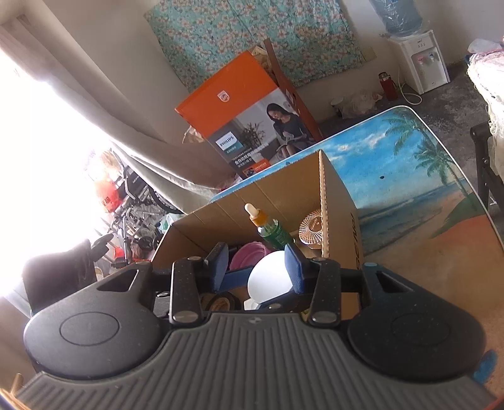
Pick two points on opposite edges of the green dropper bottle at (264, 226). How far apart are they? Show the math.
Physical size ≈ 3.0 cm
Edges: (258, 232), (274, 219)
Apparent size = √((274 - 258)² + (232 - 219)²) = 21 px
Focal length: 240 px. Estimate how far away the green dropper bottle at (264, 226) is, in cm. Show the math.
Distance = focal length · physical size / apparent size = 240 · 3.0 / 21 = 34.3 cm
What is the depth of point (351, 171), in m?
0.394
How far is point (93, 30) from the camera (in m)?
1.032
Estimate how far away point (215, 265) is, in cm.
11.0
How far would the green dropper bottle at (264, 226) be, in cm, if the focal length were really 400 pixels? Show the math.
Distance = focal length · physical size / apparent size = 400 · 3.0 / 21 = 57.1 cm
